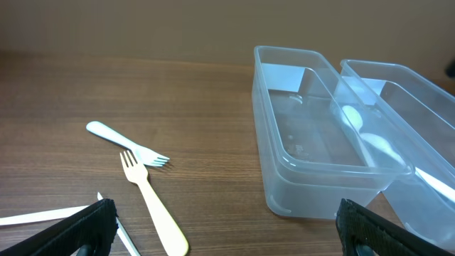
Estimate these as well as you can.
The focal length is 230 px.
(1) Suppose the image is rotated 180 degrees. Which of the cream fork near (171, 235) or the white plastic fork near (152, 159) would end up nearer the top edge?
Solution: the cream fork
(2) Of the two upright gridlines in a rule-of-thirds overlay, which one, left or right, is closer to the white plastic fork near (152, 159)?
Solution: left
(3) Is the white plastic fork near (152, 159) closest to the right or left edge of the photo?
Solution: left
